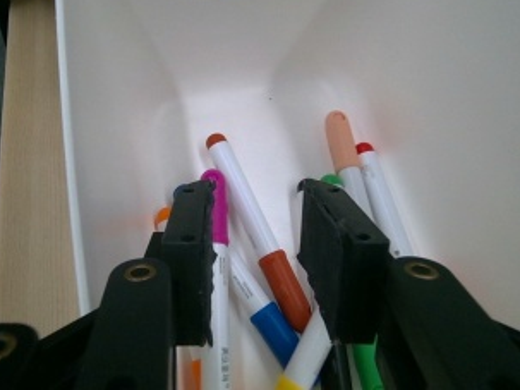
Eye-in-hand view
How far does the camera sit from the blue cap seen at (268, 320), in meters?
Approximately 0.199 m
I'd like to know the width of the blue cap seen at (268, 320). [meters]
Approximately 0.015 m
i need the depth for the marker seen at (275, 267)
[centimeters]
Approximately 21.2 cm
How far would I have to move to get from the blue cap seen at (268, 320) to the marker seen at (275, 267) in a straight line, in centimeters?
Approximately 2.9 cm
